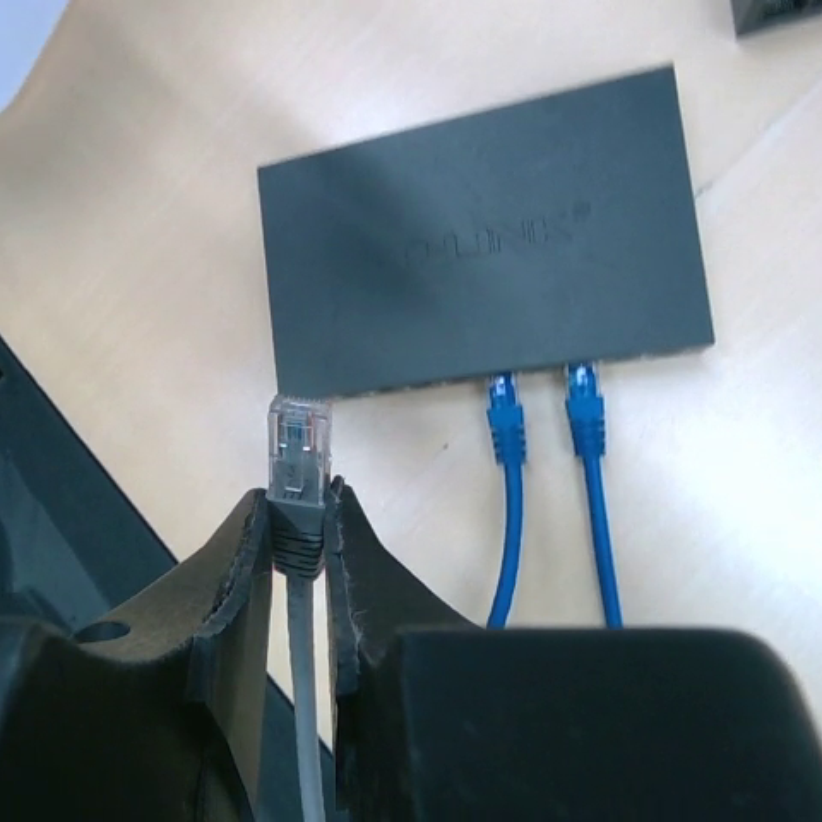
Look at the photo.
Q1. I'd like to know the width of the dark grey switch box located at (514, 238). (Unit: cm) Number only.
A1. 9.6

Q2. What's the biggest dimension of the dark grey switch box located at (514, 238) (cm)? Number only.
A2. 15.5

